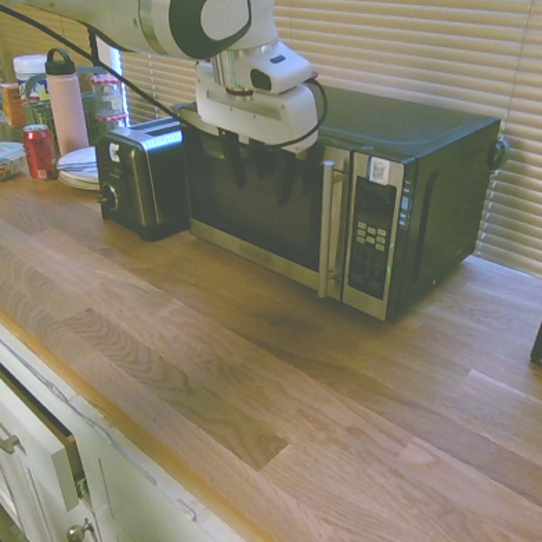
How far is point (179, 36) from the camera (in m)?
0.550
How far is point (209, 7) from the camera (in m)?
0.546
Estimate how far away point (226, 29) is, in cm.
57.0
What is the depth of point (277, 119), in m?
0.676
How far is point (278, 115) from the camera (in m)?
0.674
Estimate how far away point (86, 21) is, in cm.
59.4
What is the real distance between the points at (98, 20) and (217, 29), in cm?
14.0
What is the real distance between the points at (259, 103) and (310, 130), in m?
0.076
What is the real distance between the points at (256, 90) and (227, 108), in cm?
8.4
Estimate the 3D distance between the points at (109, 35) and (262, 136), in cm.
21.5
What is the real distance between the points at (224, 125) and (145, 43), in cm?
18.6
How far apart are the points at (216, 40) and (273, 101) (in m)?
0.113
